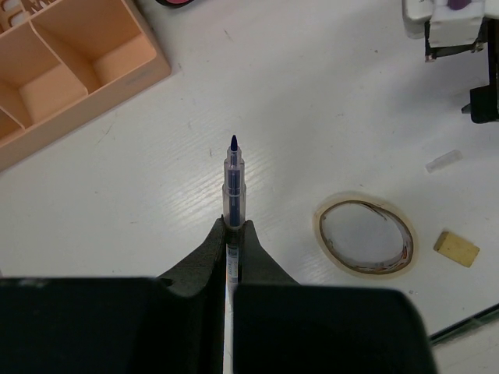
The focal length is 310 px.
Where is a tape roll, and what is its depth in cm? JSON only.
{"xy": [401, 261], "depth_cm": 30.1}
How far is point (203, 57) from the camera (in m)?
0.342
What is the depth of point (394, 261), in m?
0.305
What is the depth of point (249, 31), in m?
0.337
